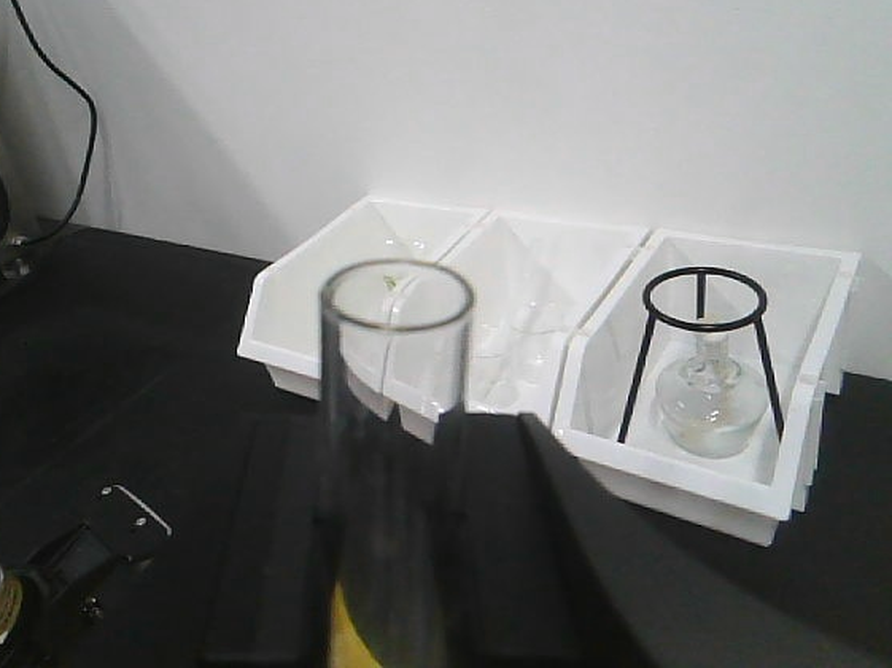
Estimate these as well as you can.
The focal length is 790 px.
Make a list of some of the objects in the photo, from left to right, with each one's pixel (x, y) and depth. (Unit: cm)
1. white plastic tray: [280, 331]; 77.1 cm
2. white plastic tray: [535, 280]; 78.2 cm
3. clear glass flask: [711, 404]; 58.8 cm
4. white plastic tray: [746, 495]; 48.9 cm

